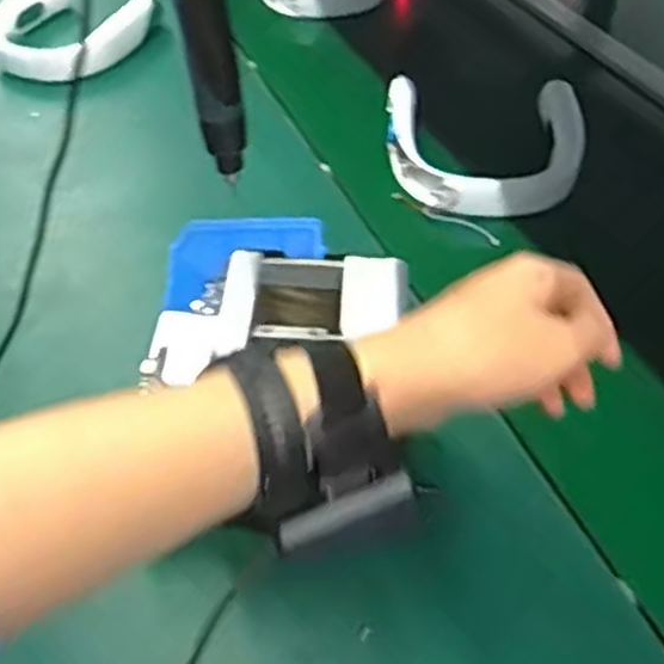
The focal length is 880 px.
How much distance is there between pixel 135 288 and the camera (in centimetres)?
81.2

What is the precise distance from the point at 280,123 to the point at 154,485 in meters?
0.723

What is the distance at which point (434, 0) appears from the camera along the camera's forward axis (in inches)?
94.07

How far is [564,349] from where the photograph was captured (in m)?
0.450

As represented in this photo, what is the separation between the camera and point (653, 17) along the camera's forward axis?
1851mm

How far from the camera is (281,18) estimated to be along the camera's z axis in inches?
49.68

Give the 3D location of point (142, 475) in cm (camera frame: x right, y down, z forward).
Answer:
(-8.0, 5.8, 37.7)

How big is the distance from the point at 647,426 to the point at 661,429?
0.038 feet

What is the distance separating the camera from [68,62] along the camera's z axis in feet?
3.606

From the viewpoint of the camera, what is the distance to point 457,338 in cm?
43.7

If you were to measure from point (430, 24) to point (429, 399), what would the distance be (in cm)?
217.2

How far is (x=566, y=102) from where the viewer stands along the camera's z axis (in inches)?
39.03

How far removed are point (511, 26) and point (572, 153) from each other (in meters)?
1.453

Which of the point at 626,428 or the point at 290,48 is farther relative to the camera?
the point at 290,48

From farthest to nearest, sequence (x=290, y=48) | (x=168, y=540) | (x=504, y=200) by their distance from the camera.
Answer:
(x=290, y=48) → (x=504, y=200) → (x=168, y=540)

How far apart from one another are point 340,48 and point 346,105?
0.086 metres

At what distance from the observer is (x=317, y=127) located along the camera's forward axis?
4.330 feet

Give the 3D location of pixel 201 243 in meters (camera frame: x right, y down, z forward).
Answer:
(-0.118, -0.082, 0.784)

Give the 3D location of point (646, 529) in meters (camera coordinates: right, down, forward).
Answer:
(0.286, 0.174, 0.884)

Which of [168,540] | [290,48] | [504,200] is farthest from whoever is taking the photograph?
[290,48]

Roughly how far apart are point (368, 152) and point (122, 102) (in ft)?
1.298

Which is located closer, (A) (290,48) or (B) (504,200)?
(B) (504,200)
